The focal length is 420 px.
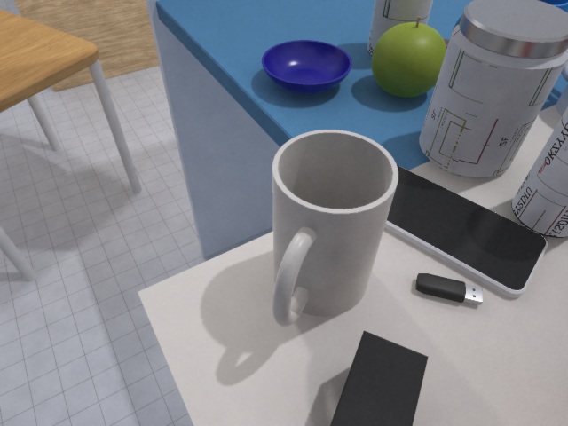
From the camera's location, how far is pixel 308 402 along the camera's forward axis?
0.25 metres

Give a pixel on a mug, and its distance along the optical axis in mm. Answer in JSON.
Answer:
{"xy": [333, 233], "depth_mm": 220}

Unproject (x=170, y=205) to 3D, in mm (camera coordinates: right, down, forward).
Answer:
(-342, -23, 1262)

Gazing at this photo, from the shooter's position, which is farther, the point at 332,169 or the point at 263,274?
the point at 263,274

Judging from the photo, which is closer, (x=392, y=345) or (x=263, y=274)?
(x=392, y=345)

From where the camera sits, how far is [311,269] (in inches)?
9.73

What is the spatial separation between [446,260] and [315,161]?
5.16 inches

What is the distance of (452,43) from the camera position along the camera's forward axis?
329 millimetres

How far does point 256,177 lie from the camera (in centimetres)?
103.7

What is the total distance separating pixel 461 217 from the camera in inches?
13.26

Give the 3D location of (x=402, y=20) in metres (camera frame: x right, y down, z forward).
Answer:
(0.136, -0.220, 0.479)

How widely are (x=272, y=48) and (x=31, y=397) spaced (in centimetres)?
87.4

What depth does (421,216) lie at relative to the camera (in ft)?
1.10

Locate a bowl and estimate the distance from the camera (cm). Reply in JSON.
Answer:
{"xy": [306, 66], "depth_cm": 50.7}

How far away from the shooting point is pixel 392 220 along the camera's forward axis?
334mm

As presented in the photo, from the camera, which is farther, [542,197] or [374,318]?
[542,197]

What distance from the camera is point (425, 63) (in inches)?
16.51

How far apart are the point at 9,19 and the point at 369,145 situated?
1.19 metres

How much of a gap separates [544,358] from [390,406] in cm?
13.3
